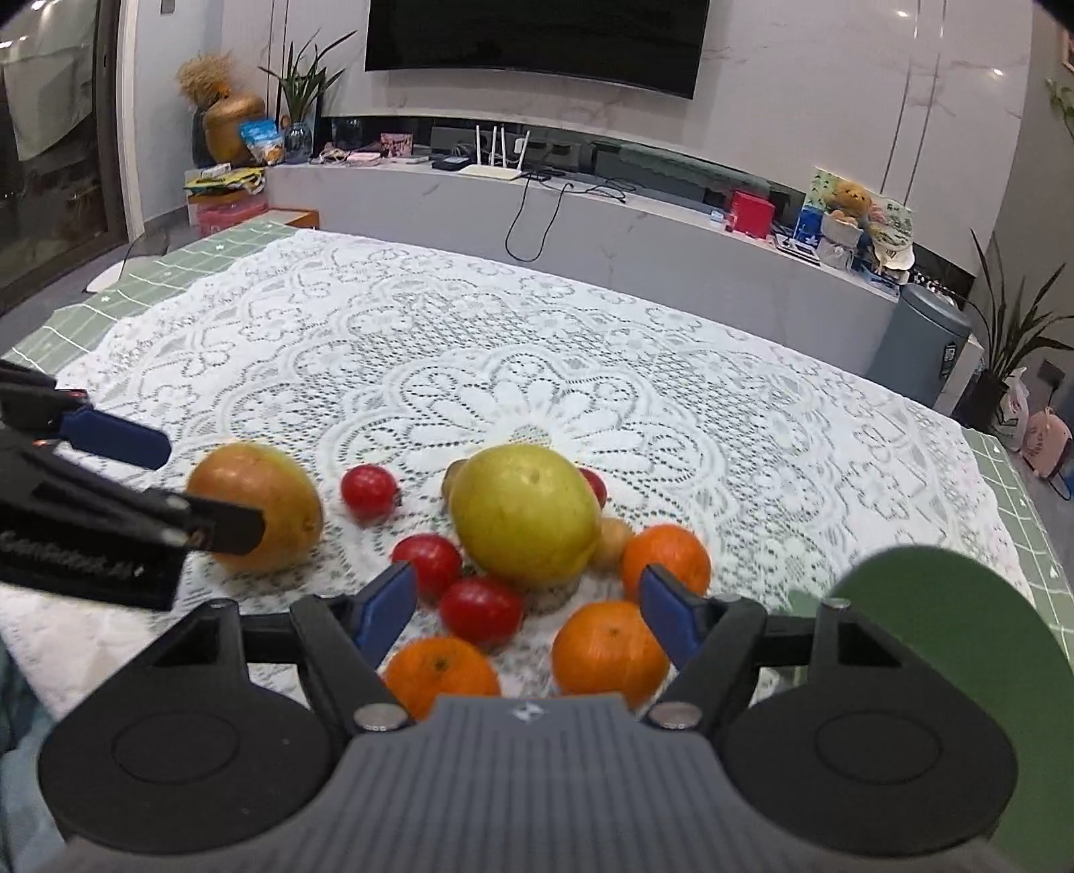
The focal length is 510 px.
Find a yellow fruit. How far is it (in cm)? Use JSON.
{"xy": [523, 508], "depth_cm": 20.1}
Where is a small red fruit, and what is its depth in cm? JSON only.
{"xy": [434, 556], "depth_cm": 21.2}
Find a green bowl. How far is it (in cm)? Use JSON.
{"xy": [945, 604], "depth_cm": 16.9}
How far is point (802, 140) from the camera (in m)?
1.233
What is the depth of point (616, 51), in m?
1.197
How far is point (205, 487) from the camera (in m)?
0.189
